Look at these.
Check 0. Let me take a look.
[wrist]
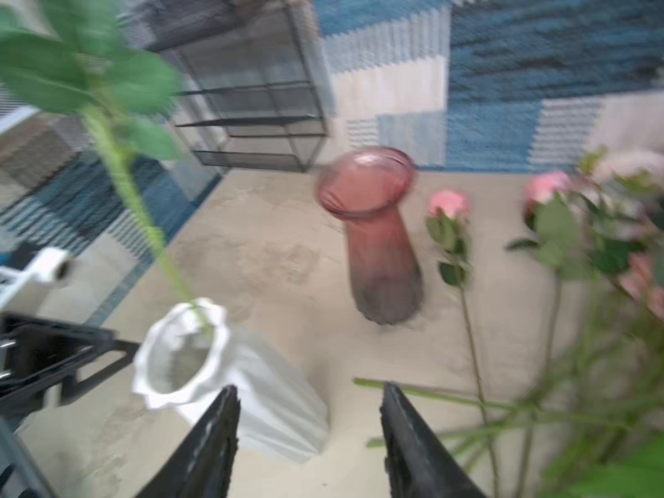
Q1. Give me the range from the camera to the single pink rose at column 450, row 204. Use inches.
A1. 18.3 inches.

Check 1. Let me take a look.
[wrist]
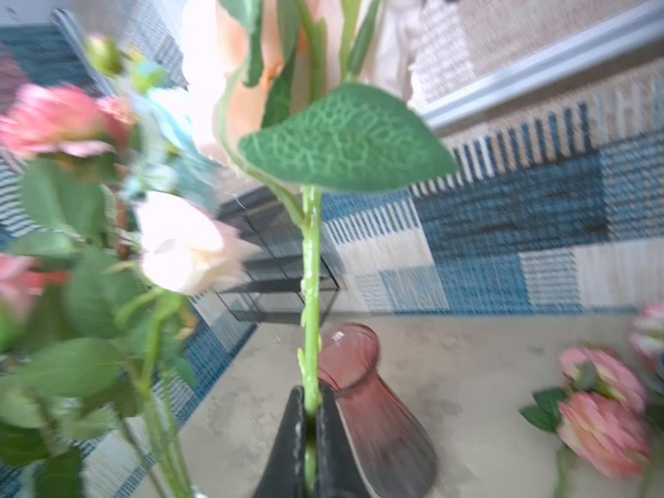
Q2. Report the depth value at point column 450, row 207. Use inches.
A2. 20.7 inches.

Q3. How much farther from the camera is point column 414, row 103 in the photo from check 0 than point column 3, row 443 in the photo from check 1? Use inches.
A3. 14.7 inches.

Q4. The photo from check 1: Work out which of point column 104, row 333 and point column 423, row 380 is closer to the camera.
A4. Point column 104, row 333.

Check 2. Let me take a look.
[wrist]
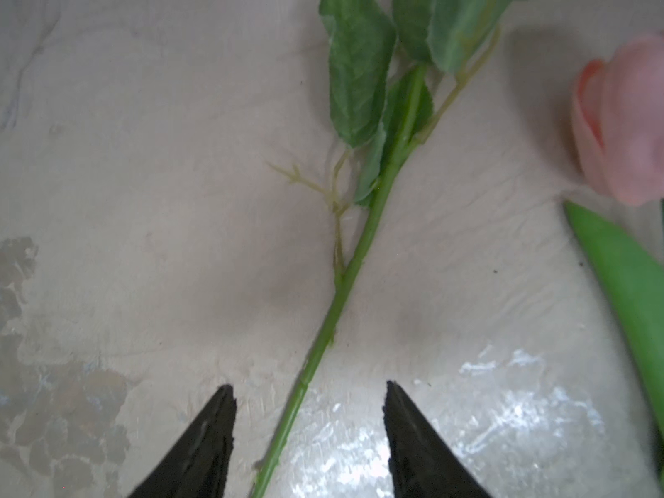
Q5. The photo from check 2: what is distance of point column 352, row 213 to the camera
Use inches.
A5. 4.7 inches.

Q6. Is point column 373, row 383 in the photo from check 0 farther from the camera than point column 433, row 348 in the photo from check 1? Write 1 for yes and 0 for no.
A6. 0

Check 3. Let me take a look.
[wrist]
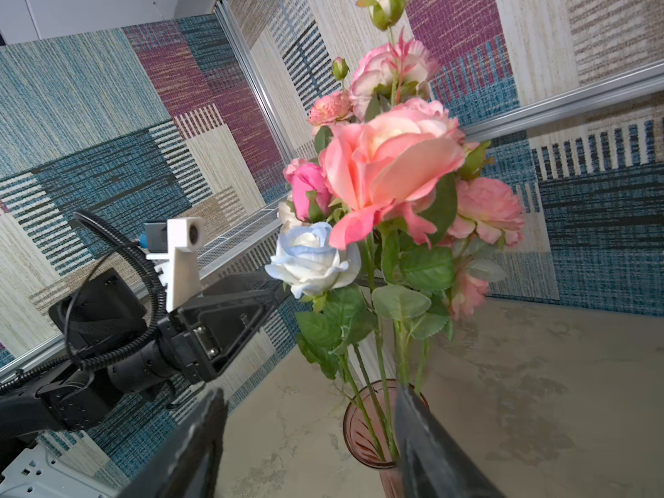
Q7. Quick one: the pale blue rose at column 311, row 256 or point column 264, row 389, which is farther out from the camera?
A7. Point column 264, row 389.

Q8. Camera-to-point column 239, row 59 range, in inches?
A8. 33.2 inches.

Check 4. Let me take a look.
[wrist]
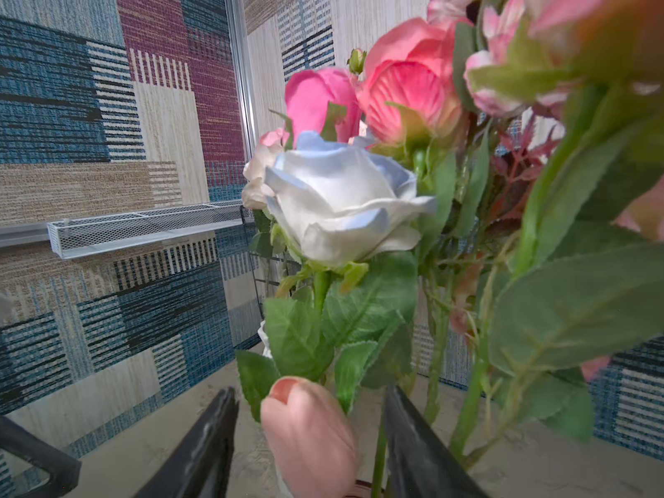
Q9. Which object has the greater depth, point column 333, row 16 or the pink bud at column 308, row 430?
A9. Point column 333, row 16.

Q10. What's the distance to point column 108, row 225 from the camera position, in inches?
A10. 20.0 inches.

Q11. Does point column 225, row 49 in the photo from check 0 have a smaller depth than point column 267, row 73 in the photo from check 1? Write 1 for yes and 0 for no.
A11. 0

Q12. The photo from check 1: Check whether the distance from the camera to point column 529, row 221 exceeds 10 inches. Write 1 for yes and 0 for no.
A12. 1

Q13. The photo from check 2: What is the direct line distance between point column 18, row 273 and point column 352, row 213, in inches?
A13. 7.2 inches.

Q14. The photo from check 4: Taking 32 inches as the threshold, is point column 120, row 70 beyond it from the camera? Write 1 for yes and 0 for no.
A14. 0

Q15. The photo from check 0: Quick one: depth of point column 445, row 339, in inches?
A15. 15.1 inches.

